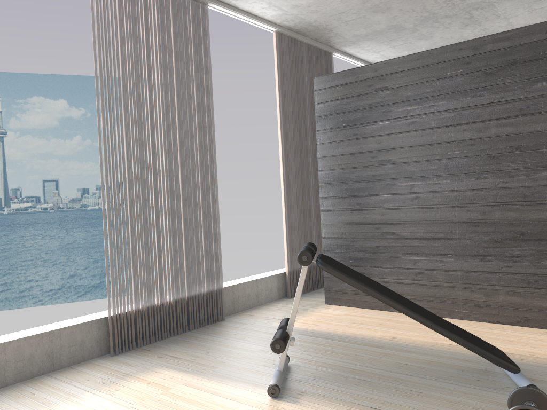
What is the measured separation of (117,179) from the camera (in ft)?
10.9

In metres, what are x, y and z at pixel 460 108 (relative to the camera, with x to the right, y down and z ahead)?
(1.44, -0.75, 3.64)

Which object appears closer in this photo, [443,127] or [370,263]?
[443,127]

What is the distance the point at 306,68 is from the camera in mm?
5202

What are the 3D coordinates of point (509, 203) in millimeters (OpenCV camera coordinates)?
(1721, -10, 3449)

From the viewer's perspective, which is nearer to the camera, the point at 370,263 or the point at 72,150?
the point at 370,263

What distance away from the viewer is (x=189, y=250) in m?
3.85

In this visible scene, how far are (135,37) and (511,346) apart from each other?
11.0ft

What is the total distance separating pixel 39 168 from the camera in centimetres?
2994

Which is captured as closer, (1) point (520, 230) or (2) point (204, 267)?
(1) point (520, 230)

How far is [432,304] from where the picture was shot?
151 inches

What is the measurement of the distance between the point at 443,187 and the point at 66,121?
30960 millimetres

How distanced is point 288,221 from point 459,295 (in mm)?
1812

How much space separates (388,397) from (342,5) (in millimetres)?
3424

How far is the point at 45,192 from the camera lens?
30041mm

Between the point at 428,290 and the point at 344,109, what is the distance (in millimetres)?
1732

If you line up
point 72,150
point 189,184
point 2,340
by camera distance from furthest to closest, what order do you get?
point 72,150 > point 189,184 > point 2,340

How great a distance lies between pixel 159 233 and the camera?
3.59m

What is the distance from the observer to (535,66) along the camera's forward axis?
10.9 feet

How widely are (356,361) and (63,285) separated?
31107mm

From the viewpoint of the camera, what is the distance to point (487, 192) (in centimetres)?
354

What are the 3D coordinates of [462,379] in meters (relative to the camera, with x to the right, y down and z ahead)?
(1.01, 0.93, 2.53)

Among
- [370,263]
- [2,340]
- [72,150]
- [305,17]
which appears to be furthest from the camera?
[72,150]
